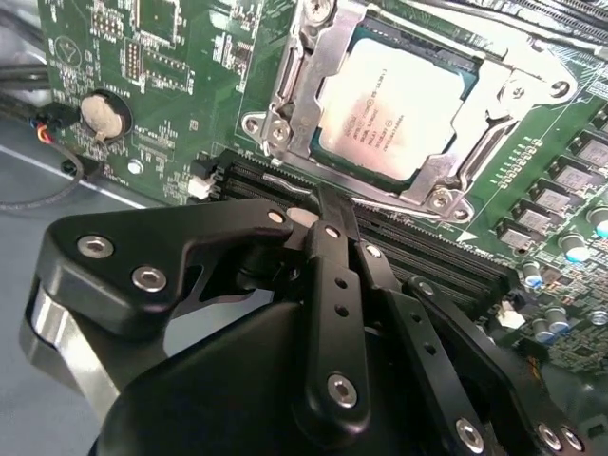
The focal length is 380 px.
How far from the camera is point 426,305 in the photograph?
4.48 inches

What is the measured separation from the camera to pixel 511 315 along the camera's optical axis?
0.537ft

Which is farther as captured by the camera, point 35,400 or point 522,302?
point 522,302

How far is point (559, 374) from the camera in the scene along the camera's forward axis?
19.8cm

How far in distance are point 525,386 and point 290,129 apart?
0.113m

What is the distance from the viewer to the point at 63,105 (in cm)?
17.4

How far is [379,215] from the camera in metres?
0.169

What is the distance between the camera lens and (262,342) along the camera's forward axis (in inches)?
3.03

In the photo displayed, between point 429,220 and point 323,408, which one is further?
point 429,220

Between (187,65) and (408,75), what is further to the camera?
(187,65)

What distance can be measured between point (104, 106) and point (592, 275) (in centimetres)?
22.4

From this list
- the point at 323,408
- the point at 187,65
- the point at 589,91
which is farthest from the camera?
the point at 187,65

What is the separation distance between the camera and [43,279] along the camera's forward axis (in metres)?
0.070

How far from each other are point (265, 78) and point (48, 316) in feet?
0.359

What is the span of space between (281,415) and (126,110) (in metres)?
0.154

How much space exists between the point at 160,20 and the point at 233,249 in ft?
0.323

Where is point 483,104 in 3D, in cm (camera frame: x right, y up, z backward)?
(6.0, 4.0, -12.4)

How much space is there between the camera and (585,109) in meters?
0.123

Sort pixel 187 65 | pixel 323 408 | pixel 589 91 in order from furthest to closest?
1. pixel 187 65
2. pixel 589 91
3. pixel 323 408

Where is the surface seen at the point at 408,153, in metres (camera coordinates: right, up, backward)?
(0.039, 0.027, -0.140)

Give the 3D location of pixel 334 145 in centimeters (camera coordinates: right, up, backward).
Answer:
(1.2, 3.1, -14.6)

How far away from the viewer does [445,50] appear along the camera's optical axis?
0.119 meters
